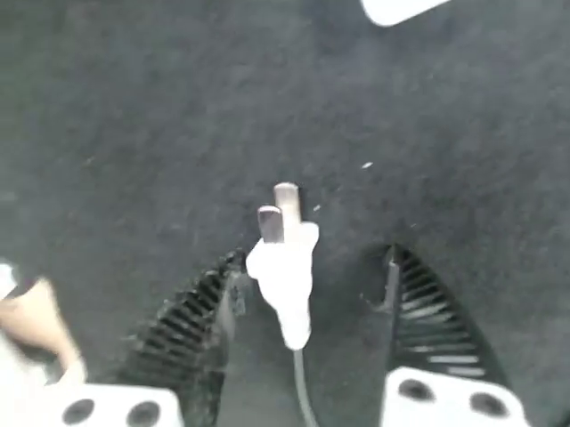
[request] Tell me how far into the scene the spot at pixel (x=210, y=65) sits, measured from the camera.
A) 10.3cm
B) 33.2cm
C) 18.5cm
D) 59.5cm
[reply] A
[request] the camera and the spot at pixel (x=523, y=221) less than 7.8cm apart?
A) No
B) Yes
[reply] A
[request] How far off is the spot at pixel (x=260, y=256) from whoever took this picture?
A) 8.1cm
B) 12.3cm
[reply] B
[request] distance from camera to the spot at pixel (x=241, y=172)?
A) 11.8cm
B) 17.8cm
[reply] A
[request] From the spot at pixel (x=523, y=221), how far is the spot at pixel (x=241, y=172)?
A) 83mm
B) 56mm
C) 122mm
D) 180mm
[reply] A
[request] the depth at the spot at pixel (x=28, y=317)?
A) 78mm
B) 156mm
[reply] B
